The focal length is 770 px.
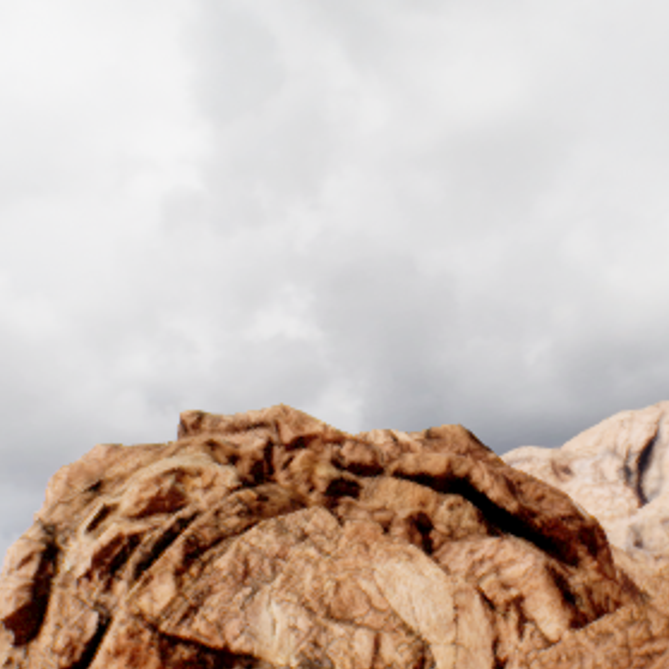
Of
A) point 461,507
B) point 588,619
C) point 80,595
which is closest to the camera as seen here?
point 80,595

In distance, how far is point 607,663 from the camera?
1114 inches

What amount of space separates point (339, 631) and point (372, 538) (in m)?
4.94

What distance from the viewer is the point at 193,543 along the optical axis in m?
33.1

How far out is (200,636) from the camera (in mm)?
30617

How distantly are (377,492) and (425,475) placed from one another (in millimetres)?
2978

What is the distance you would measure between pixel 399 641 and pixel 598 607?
11701 mm

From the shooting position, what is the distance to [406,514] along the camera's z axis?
3809 cm

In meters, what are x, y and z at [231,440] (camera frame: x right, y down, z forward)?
(-4.99, 5.60, 41.25)

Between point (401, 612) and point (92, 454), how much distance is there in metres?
17.7

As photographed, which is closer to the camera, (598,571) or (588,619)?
(588,619)

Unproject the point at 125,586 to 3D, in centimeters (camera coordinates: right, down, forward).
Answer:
(-787, 996, 3219)

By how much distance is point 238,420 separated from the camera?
137 feet

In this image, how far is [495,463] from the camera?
4991 centimetres

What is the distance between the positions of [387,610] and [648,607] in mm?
10735

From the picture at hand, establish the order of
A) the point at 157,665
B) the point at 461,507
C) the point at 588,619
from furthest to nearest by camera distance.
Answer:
1. the point at 461,507
2. the point at 588,619
3. the point at 157,665

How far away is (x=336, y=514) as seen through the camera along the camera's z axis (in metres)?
35.1

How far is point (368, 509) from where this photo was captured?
38379mm

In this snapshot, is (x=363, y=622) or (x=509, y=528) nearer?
(x=363, y=622)

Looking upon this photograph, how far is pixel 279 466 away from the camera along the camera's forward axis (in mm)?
39969

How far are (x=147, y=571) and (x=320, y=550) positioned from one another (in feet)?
22.3

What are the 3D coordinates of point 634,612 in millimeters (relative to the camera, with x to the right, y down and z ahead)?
(12733, 11810, 31698)

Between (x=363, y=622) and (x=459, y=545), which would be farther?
(x=459, y=545)
